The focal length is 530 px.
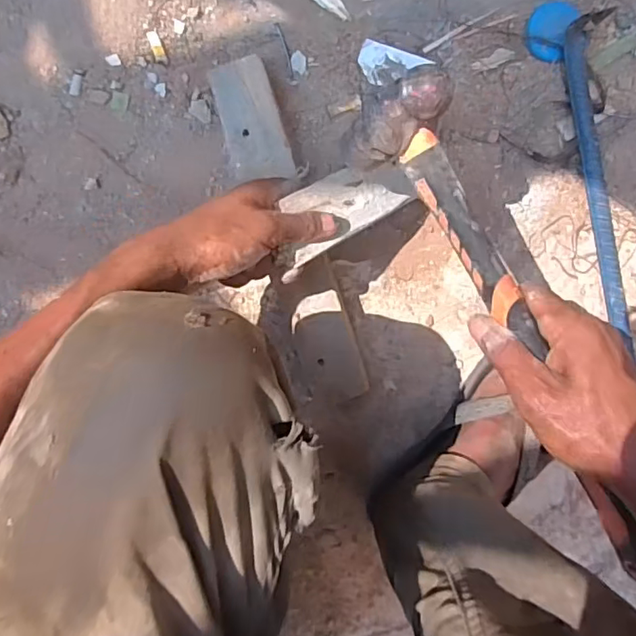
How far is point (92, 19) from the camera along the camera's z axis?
0.463 m

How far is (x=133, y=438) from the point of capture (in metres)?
0.247

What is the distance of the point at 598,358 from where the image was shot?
0.304 meters

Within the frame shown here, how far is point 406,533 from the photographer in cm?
45.2

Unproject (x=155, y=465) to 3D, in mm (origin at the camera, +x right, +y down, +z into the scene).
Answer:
(-66, 58, 245)

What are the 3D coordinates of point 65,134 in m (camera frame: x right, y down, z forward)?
(-0.239, -0.179, 0.502)

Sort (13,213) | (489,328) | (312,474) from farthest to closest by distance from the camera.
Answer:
(13,213), (489,328), (312,474)

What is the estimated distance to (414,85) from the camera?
0.287m

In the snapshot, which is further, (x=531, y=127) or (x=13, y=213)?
(x=13, y=213)

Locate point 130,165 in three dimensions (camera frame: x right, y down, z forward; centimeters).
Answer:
(-17.8, -15.0, 50.6)

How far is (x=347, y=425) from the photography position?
561 mm

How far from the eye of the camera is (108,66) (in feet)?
1.565

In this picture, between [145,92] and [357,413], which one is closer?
[145,92]

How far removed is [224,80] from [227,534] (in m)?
0.349

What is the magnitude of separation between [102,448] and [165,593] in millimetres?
63

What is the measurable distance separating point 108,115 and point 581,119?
44.7 cm

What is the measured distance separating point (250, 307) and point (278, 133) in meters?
0.171

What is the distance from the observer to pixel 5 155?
50.6 centimetres

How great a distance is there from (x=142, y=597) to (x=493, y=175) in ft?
1.395

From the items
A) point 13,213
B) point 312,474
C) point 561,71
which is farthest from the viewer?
point 13,213

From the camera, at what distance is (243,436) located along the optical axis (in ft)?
0.876

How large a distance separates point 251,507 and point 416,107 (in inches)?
9.04

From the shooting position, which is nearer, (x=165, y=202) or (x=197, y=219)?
(x=197, y=219)
